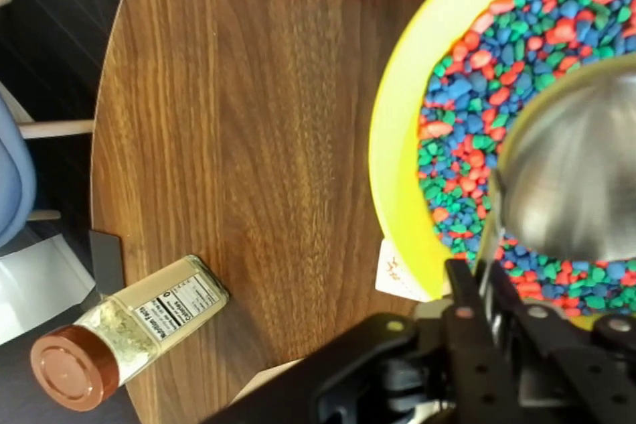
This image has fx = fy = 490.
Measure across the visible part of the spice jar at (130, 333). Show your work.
Real size: about 4.3 cm
Opposite edges: (104, 299), (151, 361)
Size in pixels = sqrt((151 - 104)^2 + (361 - 299)^2) = 78 px
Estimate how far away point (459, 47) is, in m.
0.21
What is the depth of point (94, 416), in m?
1.24
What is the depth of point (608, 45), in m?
0.20
